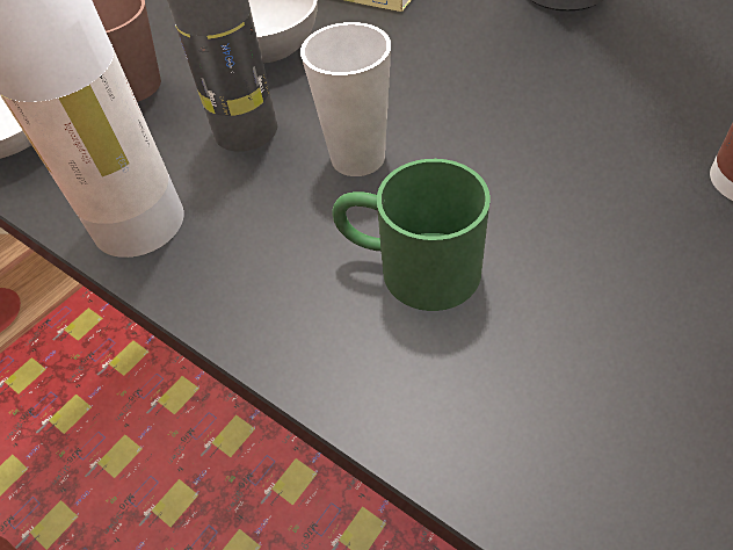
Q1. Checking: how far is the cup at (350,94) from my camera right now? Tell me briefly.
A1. It's roughly 46.1 cm from the lens.

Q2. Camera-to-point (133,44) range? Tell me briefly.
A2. Roughly 57.8 cm.

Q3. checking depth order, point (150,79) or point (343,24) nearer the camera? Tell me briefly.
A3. Should be point (343,24).

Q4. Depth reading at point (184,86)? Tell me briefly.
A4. 63.5 cm, roughly.

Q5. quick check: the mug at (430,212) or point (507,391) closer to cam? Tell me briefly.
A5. Point (507,391), it seems.

